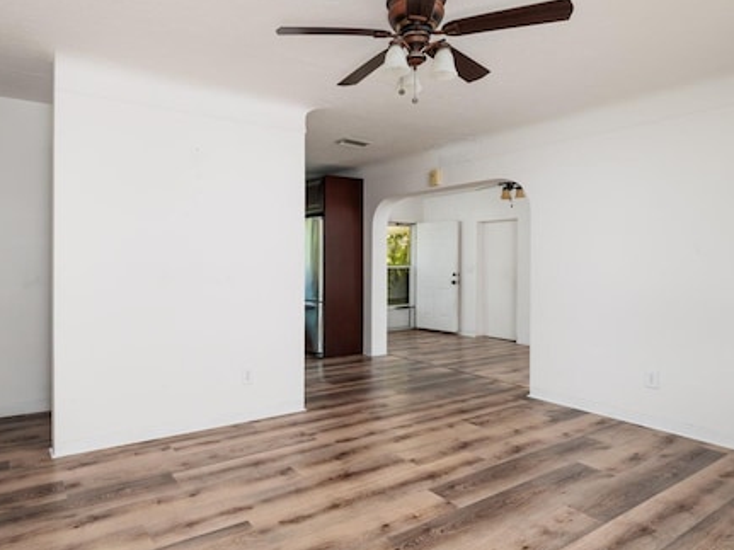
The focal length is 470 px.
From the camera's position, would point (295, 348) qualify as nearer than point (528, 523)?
No

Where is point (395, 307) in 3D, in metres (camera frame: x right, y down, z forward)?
(0.50, 0.62, 9.25)

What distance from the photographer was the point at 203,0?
7.60 feet

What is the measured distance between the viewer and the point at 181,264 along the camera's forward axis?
3485 millimetres

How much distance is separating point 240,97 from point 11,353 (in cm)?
290

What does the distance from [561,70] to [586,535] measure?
284 cm

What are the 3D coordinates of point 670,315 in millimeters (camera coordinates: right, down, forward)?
(2341, 317, 4025)

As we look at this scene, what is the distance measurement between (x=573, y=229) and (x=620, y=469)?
216cm

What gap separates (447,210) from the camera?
30.3 feet

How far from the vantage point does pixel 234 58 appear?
2994mm

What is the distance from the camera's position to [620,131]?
13.9ft

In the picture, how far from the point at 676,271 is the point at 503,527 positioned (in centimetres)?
263

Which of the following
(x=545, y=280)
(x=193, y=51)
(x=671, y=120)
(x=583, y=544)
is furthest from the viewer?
(x=545, y=280)

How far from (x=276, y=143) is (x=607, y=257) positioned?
302 centimetres

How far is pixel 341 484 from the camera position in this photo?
2.79 meters

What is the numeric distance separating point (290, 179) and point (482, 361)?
3.82 meters

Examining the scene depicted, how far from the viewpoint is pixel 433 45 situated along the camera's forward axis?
235 centimetres

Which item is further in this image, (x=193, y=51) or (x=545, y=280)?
(x=545, y=280)

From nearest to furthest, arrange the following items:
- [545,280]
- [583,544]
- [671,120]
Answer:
1. [583,544]
2. [671,120]
3. [545,280]

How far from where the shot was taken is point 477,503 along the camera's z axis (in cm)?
267

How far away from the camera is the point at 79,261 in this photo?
3025mm

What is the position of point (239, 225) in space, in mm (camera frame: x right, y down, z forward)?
(-1064, -408, 3782)

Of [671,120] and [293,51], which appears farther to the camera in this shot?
[671,120]
